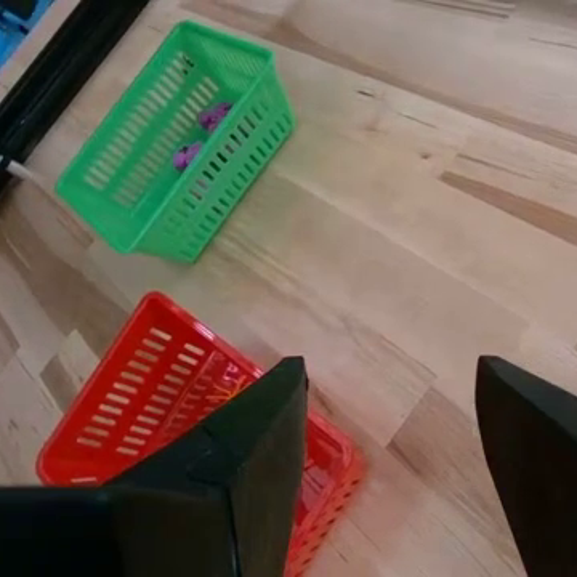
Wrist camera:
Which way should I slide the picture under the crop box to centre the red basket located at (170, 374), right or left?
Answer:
right
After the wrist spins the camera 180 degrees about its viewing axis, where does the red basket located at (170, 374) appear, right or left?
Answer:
right
